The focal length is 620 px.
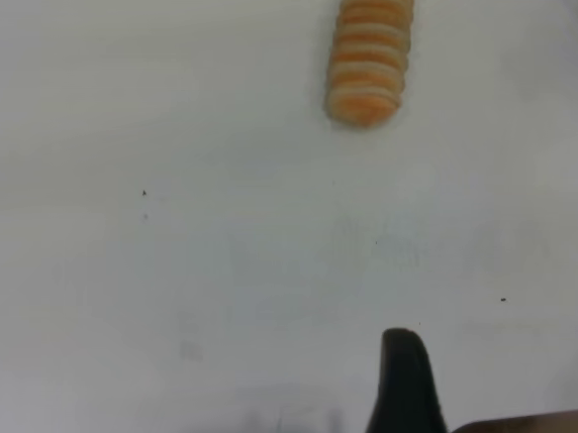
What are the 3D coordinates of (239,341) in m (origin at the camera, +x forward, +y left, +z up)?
(0.477, 0.038, -0.097)

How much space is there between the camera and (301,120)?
0.533 metres

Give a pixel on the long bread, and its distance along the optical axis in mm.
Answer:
[371,53], 501 mm

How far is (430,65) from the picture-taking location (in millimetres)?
547

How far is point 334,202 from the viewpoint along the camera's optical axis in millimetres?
510

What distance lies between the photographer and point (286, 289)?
1.602 feet

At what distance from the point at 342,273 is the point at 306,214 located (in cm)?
5.7

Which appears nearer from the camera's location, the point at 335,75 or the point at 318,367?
the point at 318,367

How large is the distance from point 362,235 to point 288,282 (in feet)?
0.234

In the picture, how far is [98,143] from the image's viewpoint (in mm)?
527

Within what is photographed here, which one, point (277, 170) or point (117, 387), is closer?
point (117, 387)

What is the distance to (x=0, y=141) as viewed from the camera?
529 mm

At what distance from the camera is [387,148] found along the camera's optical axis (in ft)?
1.719

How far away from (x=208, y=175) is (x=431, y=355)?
0.231 metres

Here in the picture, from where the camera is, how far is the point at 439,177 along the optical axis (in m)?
0.516

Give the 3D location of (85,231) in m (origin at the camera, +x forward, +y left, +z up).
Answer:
(0.505, 0.163, -0.012)

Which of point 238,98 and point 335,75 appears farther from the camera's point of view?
point 238,98
